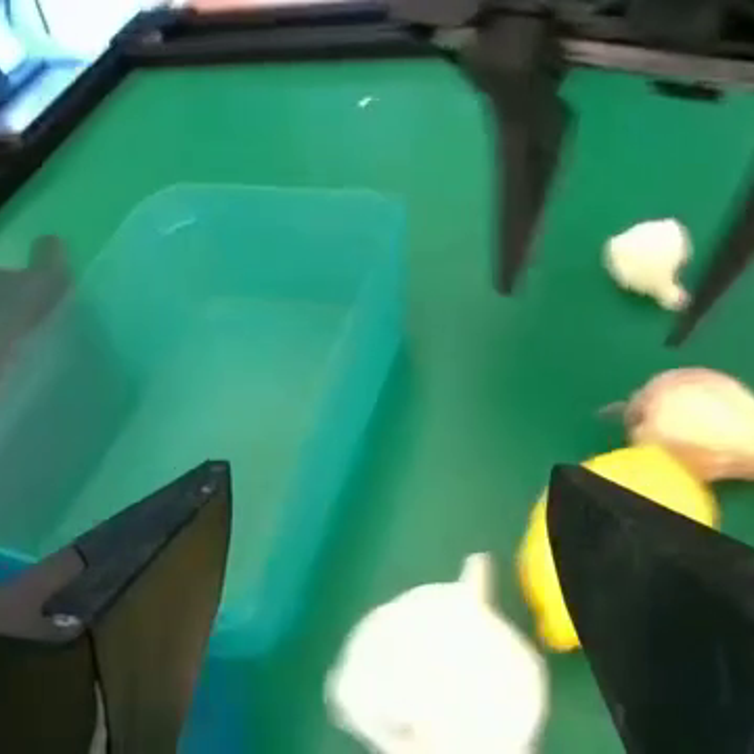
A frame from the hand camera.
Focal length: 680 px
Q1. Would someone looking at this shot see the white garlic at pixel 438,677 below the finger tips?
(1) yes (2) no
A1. 1

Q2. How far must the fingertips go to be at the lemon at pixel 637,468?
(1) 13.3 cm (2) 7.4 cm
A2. 1

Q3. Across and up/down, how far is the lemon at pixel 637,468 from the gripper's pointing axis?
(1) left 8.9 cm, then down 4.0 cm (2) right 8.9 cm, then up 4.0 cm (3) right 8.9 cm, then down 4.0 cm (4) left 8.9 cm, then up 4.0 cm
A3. 3

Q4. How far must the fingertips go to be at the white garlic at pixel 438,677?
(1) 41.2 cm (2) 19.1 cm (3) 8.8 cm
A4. 3

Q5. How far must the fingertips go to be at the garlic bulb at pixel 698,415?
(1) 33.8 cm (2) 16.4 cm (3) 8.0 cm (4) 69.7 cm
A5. 2

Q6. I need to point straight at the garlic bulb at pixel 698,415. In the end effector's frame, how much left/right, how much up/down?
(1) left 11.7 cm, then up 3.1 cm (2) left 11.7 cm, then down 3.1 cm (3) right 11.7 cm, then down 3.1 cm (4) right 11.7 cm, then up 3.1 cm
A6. 3

